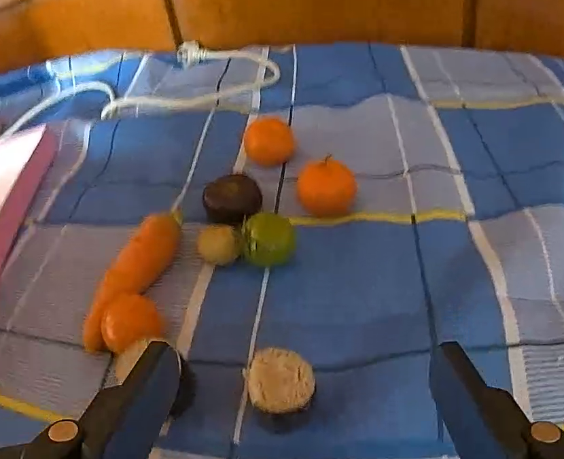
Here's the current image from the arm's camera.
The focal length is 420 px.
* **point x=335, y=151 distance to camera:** 321 millimeters
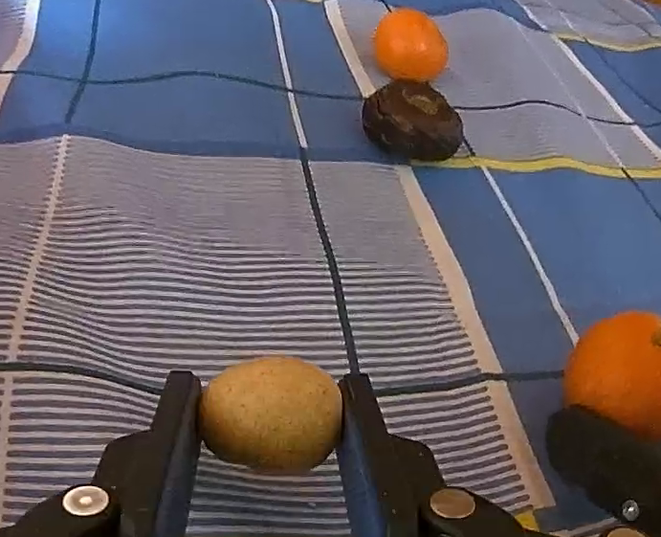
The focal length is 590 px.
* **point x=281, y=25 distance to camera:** 289 millimeters
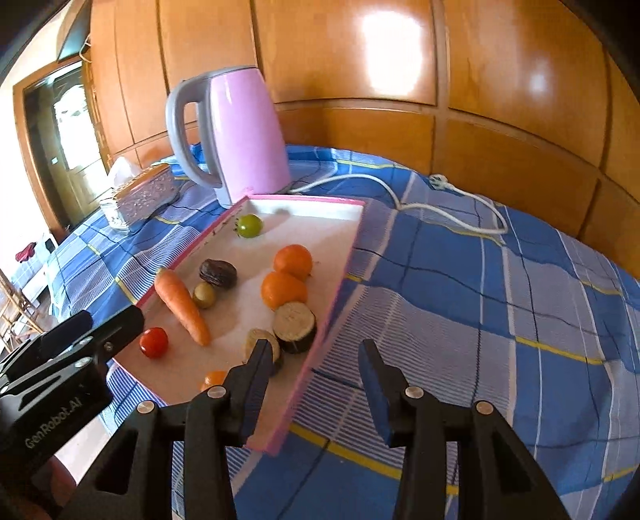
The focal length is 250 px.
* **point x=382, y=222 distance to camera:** 306 millimeters
